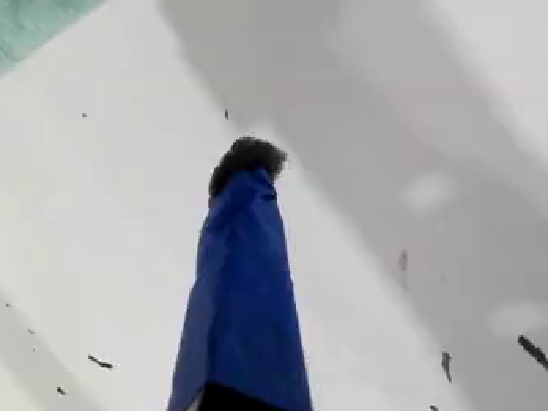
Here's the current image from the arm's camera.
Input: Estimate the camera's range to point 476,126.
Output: It's 179 mm away.
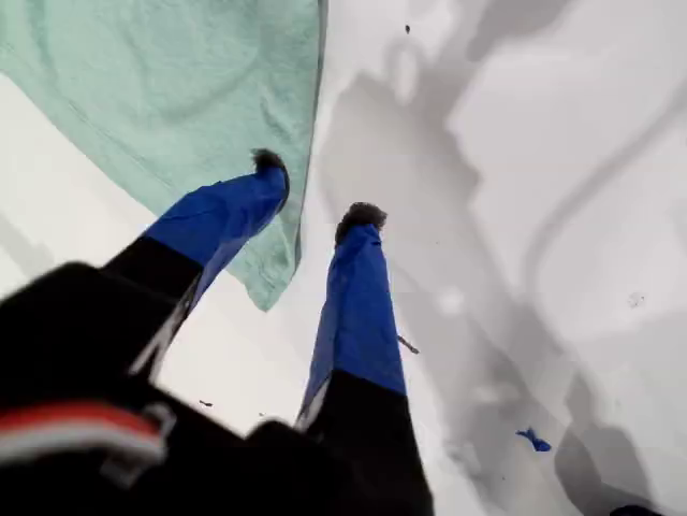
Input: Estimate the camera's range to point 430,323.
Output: It's 240 mm away.
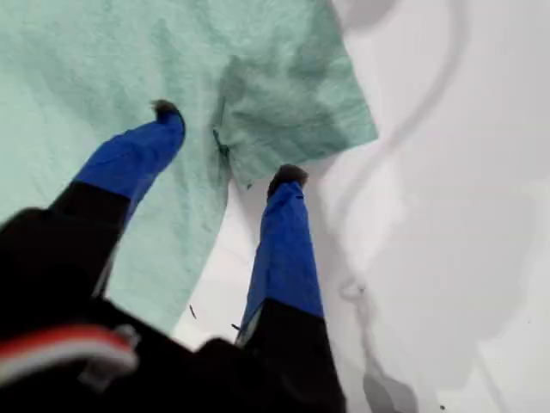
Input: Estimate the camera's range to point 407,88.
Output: It's 214 mm away.
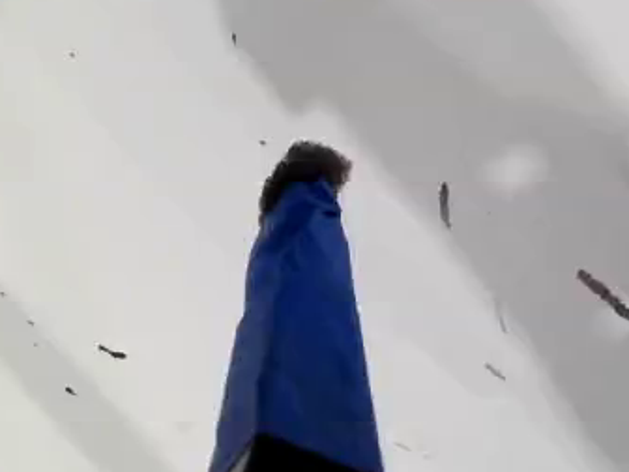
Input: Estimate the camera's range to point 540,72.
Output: It's 182 mm away.
